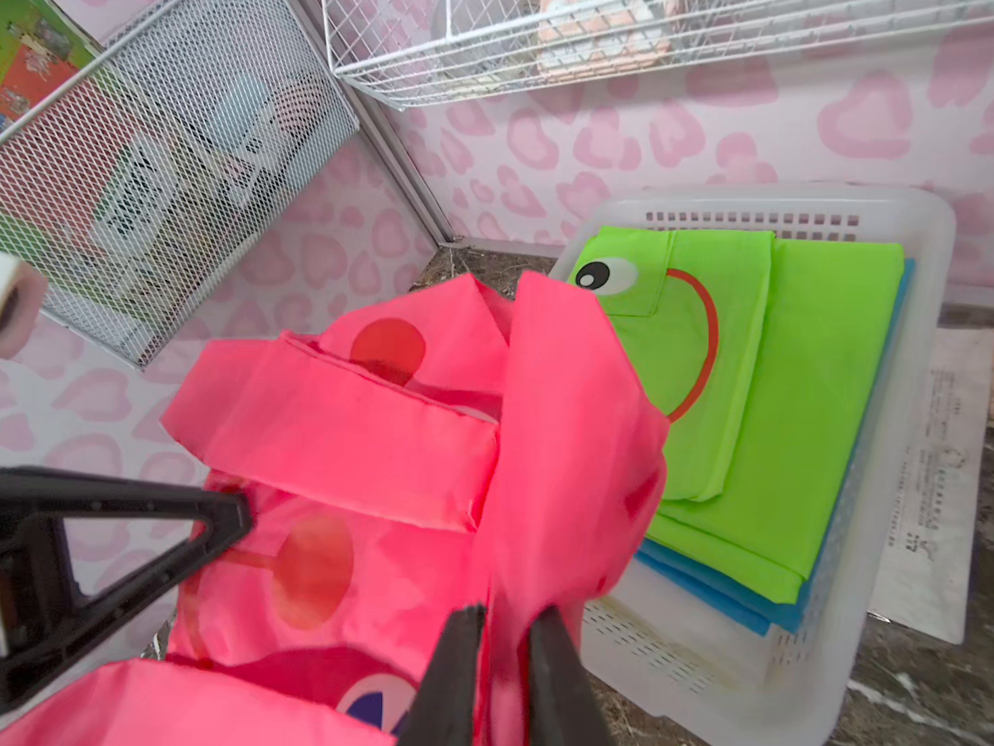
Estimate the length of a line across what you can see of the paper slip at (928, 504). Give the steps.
Physical size ≈ 20.7 cm
Edges: (915, 628), (948, 329)
Size in pixels = √((948 − 915)² + (628 − 329)²) = 301 px
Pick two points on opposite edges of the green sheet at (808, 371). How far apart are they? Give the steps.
Physical size ≈ 21.7 cm
Edges: (721, 571), (864, 243)
Size in pixels = √((864 − 721)² + (571 − 243)²) = 358 px
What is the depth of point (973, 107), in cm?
30.1
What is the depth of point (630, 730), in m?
0.306
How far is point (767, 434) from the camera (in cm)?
25.8
